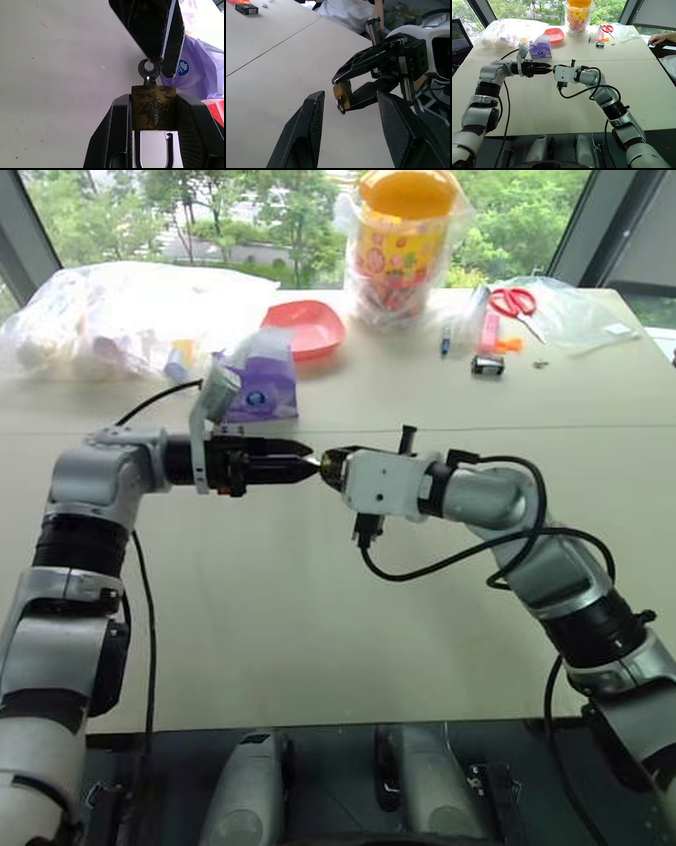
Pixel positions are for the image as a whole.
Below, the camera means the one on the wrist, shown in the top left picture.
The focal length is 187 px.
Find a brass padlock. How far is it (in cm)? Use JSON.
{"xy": [153, 113], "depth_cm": 9.4}
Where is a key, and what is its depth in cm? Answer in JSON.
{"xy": [147, 72], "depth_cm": 11.0}
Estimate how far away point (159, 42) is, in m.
0.093
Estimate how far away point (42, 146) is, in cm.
15.9
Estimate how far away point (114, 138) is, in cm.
6.5
